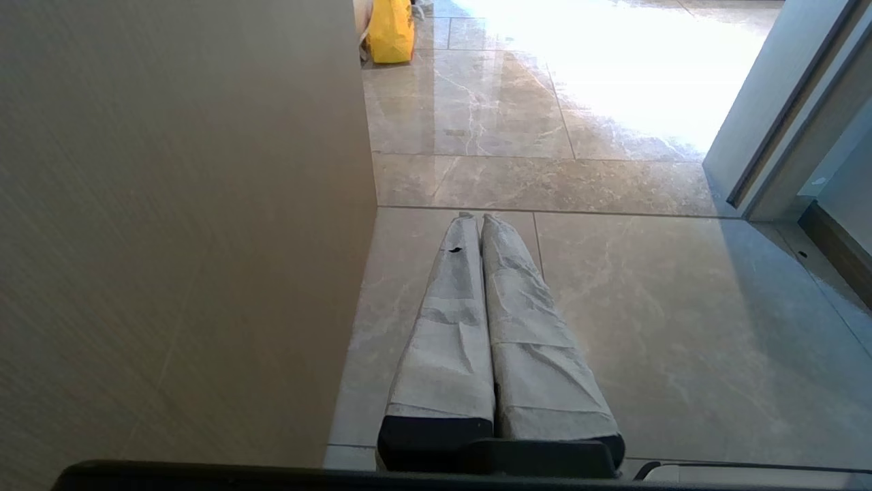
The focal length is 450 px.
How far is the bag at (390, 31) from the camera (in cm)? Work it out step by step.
Real span ≈ 18.0 cm
Opposite edges: (368, 31), (414, 31)
Apparent span = 414 - 368 = 46 px
Distance from the camera = focal length × real span / apparent span = 450 × 18.0 / 46 = 176.1 cm
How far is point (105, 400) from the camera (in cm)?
25.1
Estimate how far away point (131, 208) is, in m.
0.266
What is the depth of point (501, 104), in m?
1.542
